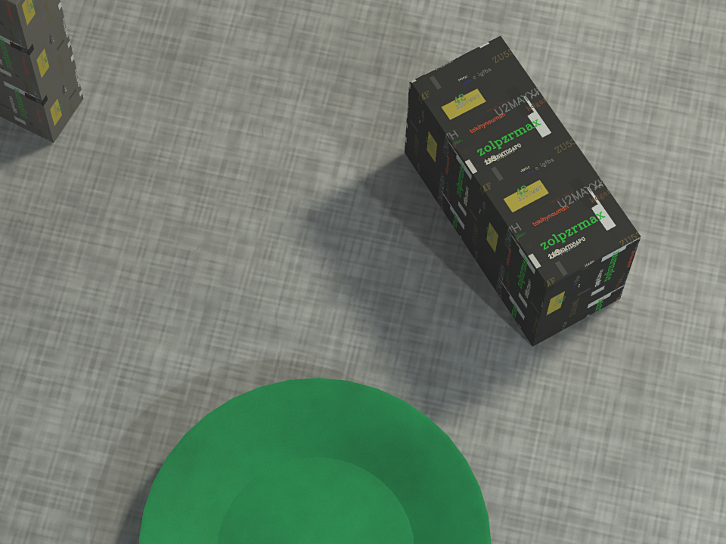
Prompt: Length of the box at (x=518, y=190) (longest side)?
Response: 18.0 cm.

